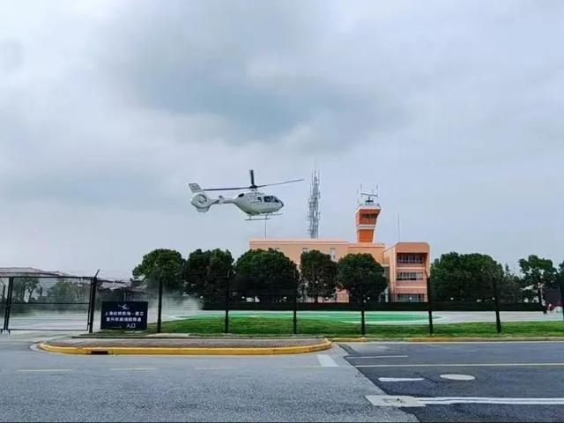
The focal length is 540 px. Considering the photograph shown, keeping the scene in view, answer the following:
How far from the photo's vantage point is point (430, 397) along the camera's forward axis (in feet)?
23.8

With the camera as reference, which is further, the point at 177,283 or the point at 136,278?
the point at 177,283

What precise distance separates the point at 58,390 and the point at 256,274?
7249cm

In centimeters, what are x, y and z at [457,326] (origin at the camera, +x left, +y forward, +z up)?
(-738, 2269, -483)

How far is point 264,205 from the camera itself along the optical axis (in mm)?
61750

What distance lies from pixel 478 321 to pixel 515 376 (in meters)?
18.6

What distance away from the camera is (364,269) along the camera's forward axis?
79438 mm

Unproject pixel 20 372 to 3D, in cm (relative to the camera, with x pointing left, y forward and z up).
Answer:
(475, 982, -292)

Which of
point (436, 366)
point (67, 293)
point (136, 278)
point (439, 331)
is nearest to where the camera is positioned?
point (436, 366)

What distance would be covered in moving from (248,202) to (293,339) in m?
46.1

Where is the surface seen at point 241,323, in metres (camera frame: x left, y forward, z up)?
(1.70, 22.95, -4.77)

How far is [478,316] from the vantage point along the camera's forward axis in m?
32.1

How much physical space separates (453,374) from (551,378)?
156cm

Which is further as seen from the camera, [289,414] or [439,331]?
[439,331]

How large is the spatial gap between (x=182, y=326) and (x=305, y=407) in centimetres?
1617

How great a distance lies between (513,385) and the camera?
8266 millimetres

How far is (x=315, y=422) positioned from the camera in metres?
5.76

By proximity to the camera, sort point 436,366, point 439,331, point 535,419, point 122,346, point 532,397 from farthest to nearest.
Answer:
point 439,331 > point 122,346 > point 436,366 > point 532,397 > point 535,419

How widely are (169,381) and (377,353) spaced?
20.3 ft

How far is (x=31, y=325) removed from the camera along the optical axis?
2364 cm

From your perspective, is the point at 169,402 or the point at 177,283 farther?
the point at 177,283

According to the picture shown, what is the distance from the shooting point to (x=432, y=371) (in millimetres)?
9797

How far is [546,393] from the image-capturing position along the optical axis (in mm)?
7617
